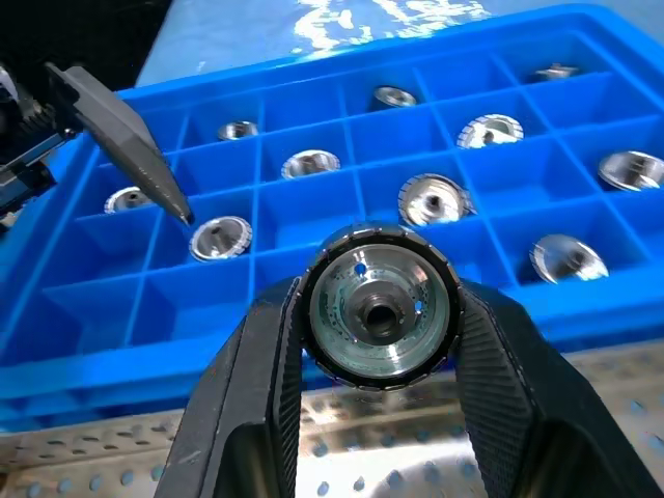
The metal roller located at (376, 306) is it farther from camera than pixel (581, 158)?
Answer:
No.
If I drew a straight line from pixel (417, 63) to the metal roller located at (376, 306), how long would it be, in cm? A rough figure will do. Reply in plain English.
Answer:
Roughly 23 centimetres in a straight line.
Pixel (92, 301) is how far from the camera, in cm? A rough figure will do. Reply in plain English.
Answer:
It's roughly 21 centimetres from the lens.
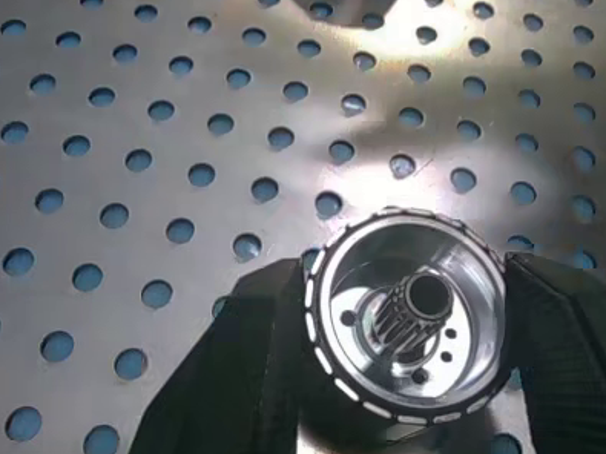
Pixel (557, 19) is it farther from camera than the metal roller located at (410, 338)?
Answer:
Yes.
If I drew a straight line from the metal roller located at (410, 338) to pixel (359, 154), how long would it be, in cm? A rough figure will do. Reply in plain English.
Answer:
Roughly 6 centimetres in a straight line.
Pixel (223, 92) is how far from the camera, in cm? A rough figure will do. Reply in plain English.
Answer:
It's roughly 15 centimetres from the lens.
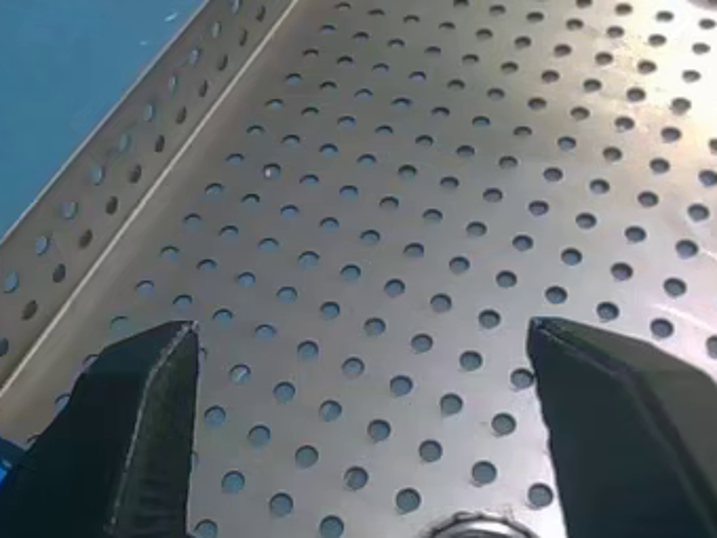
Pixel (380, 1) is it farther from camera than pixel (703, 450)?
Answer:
Yes.
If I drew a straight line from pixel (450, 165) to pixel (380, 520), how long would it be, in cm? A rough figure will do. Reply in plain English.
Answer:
Roughly 12 centimetres in a straight line.
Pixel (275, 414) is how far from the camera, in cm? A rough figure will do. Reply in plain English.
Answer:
It's roughly 24 centimetres from the lens.
